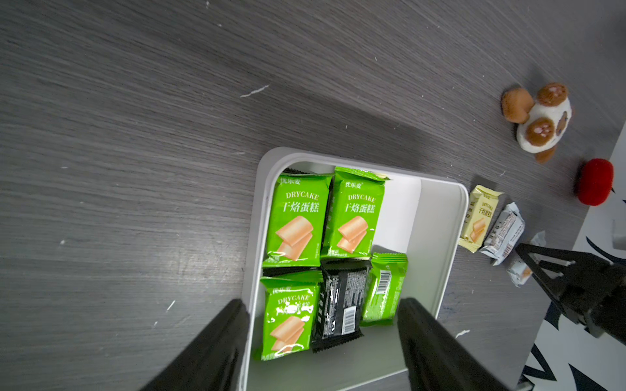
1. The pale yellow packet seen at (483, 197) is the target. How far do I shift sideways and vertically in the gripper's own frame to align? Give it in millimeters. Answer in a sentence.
The in-plane displacement from the gripper axis to the pale yellow packet seen at (483, 197) amounts to 217 millimeters right and 47 millimeters down.
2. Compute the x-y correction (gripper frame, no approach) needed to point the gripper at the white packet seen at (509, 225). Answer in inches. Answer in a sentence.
To line the gripper up with the white packet seen at (509, 225) in its own frame, it should move 11.1 inches right and 3.9 inches down.
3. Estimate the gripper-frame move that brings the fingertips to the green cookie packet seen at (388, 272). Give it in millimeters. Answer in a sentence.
In the end effector's own frame, reaching the green cookie packet seen at (388, 272) takes a move of 78 millimeters right, 92 millimeters down and 111 millimeters forward.
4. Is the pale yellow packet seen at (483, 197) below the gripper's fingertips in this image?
Nope.
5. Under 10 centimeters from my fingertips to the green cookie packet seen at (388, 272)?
nope
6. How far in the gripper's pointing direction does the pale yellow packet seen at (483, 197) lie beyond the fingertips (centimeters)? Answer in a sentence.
The fingertips would draw level with the pale yellow packet seen at (483, 197) after a forward move of 18.5 centimeters.
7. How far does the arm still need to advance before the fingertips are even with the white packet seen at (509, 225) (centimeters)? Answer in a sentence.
For the fingertips to be even with the white packet seen at (509, 225), the arm must advance 19.9 centimeters.
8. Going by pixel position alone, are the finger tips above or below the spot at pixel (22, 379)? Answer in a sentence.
The finger tips appear above the spot at pixel (22, 379) in the picture.
